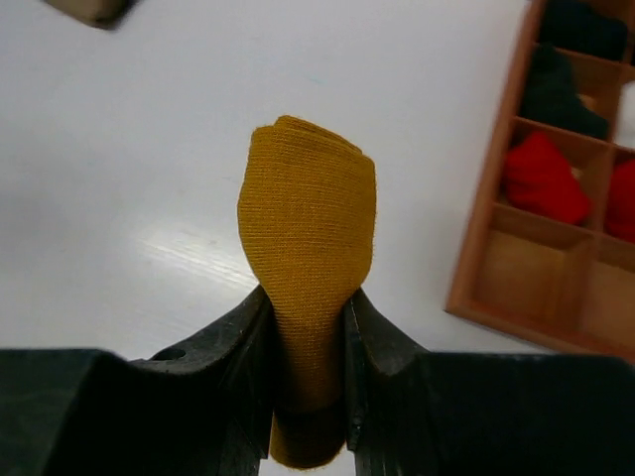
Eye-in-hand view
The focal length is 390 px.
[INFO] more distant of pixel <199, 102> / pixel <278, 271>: Pixel <199, 102>
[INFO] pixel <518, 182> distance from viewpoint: 32.9cm
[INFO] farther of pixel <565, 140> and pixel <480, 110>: Pixel <480, 110>
